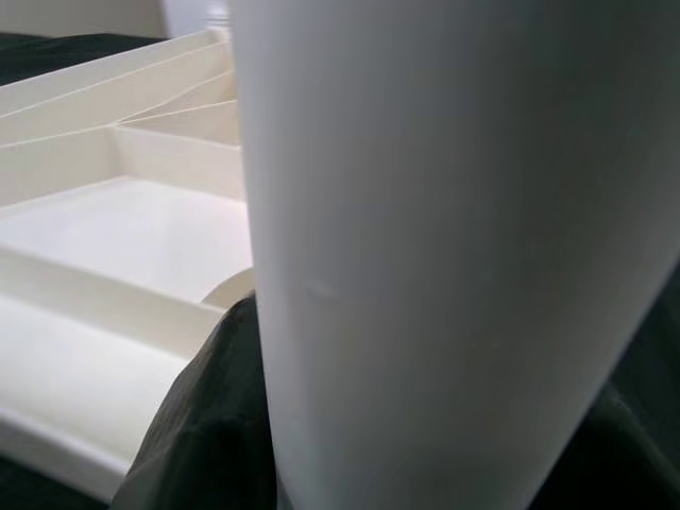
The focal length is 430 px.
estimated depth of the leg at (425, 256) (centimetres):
5.0
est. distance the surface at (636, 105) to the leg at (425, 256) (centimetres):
2.6
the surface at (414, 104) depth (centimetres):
4.2
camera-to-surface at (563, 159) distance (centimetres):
4.4
